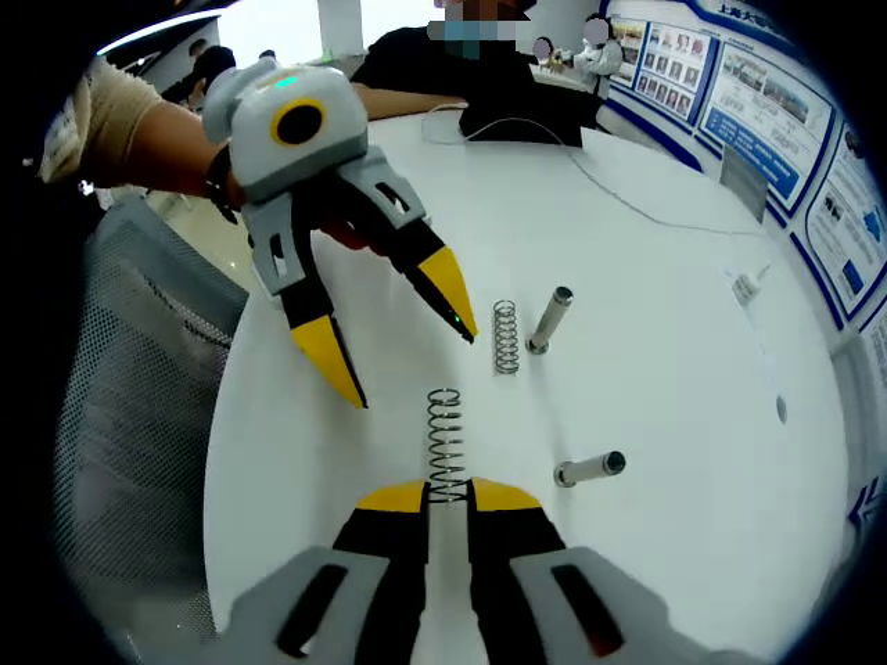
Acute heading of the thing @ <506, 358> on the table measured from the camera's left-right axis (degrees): 86
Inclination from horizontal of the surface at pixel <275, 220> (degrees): 26
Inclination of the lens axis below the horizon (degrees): 58
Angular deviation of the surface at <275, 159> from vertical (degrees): 17
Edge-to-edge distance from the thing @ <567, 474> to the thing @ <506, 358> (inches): 2.6
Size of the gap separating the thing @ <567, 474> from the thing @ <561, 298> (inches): 3.0
